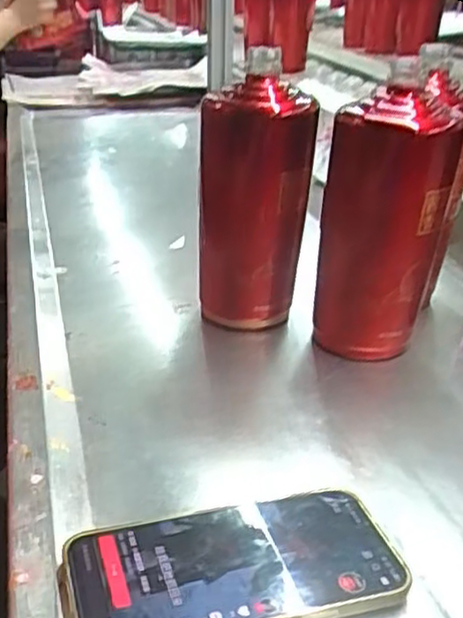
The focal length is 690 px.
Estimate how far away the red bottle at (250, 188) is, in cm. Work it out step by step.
Opposite edges: (256, 75), (252, 331)
Actual size ≈ 20.4 cm
Apparent size = sqrt((256 - 252)^2 + (331 - 75)^2) = 256 px
Distance = focal length * actual size / apparent size = 690 * 20.4 / 256 = 55.0 cm
